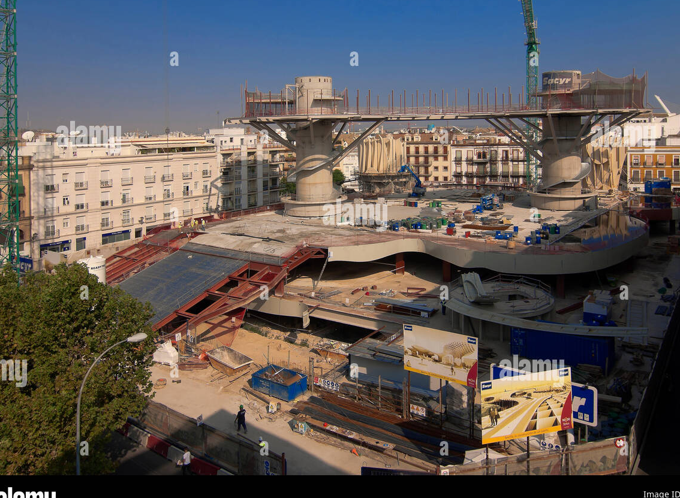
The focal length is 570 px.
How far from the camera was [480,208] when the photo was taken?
4432 centimetres

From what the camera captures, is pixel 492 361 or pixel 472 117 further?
pixel 472 117

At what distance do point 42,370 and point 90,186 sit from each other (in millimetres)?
32262

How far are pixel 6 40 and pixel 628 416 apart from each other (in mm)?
42141

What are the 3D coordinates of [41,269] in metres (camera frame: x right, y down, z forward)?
(-20.83, 1.41, 40.39)

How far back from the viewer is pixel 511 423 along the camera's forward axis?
13577 mm

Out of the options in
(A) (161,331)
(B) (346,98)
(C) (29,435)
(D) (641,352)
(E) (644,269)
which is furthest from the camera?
(B) (346,98)

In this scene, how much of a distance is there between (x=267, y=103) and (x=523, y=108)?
1946cm

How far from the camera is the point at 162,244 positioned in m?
38.1

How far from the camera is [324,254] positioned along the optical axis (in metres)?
33.9

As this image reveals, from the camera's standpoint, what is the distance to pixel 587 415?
15.2m

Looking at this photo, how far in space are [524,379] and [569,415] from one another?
5.03ft

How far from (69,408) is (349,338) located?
1818cm

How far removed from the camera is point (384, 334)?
2785 centimetres

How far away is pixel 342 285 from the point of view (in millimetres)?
34563

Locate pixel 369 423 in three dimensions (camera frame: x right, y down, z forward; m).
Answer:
(1.03, 6.17, 20.17)

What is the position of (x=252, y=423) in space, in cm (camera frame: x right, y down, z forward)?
(-315, 634, 2082)

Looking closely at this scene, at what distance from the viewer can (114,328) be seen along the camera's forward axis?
16875 mm

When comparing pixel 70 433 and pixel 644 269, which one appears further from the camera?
pixel 644 269

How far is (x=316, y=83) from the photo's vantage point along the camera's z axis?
42.0 metres

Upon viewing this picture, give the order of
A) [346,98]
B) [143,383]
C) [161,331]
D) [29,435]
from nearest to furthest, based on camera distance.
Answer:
[29,435]
[143,383]
[161,331]
[346,98]

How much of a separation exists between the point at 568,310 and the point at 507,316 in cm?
539
